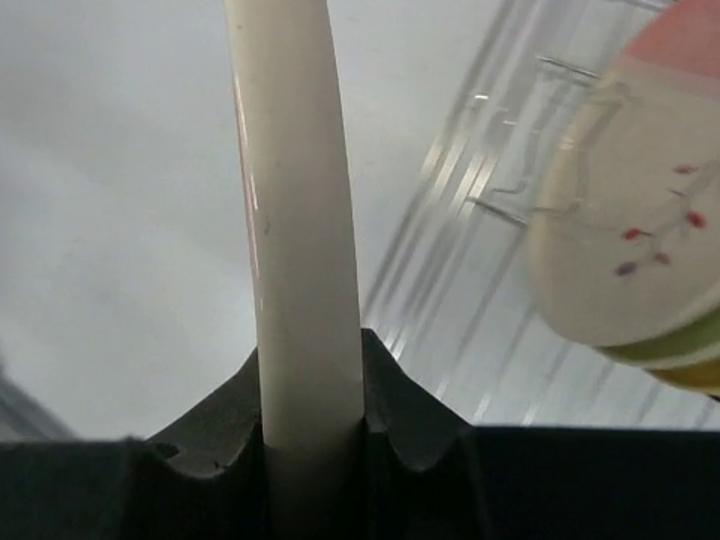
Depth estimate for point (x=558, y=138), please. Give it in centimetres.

43.2 centimetres

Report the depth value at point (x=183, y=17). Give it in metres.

0.553 metres

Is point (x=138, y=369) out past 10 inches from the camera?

yep

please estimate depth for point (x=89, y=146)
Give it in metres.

0.594 metres

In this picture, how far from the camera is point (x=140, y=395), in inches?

22.1 inches

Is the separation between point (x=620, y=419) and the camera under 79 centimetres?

yep

